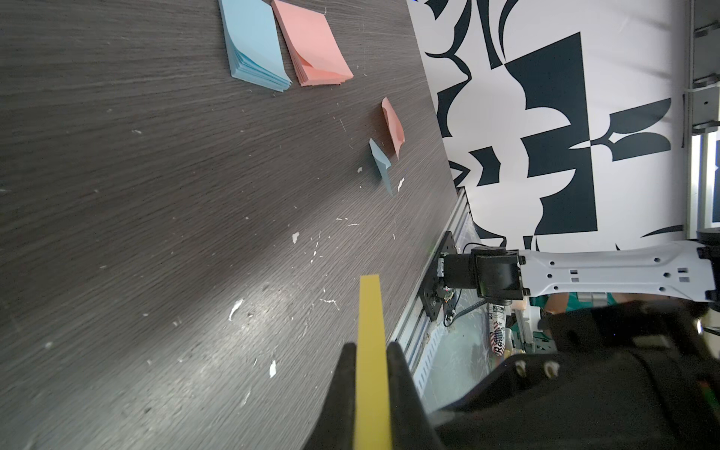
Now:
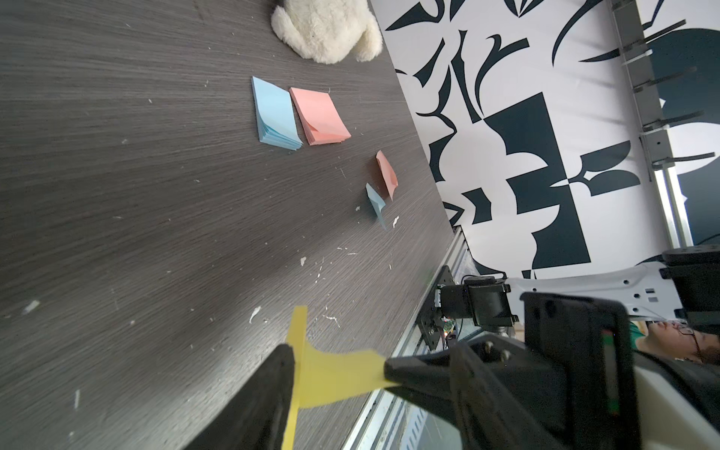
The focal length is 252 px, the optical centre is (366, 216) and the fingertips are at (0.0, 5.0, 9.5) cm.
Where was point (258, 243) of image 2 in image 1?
[236, 218]
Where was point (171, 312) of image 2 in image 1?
[113, 321]
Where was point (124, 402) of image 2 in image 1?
out of view
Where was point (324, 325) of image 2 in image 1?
[322, 310]
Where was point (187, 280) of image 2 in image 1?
[134, 276]
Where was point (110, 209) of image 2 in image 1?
out of view
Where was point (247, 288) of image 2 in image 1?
[224, 278]
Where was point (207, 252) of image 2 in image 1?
[162, 235]
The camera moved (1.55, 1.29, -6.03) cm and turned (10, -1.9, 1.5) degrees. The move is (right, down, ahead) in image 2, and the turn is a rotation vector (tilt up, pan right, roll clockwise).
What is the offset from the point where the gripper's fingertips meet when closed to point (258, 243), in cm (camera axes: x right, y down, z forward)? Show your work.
Same point in image 1: (236, 218)
Lens distortion: small, but non-square pixels can throw off triangulation
Depth ≈ 25.6 cm
Right of the camera = (x - centre x) × depth / focal length = (258 - 366) × 25.6 / 252 = -11.0 cm
Down from the camera = (y - centre y) × depth / focal length = (243 - 216) × 25.6 / 252 = 2.7 cm
Offset = (right, down, depth) - fingertips = (-11.0, 2.7, 25.6) - (0.0, 5.0, 9.5) = (-11.0, -2.3, 16.1) cm
Between the fingers? no
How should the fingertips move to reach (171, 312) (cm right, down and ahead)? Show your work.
Same point in image 1: (113, 321)
Lens distortion: small
Corrected for the turn = (113, 321) rotated by (-10, 1.9, -1.5) degrees = (110, 380)
Shift in y = 380 - 312 = 68 px
Pixels from centre = 380 - 216 = 164 px
Depth = (focal length × move down - pixels from centre × move ahead) / shift = (252 × 1.29 - 164 × (-6.03)) / 68 = (325.08 - (-988.92)) / 68 = 1314 / 68 = 19.3 cm
Right of the camera ≈ -15.0 cm
Down from the camera ≈ 6.9 cm
Offset = (right, down, depth) - fingertips = (-15.0, 6.9, 19.3) - (0.0, 5.0, 9.5) = (-15.0, 1.9, 9.8) cm
Between the fingers? no
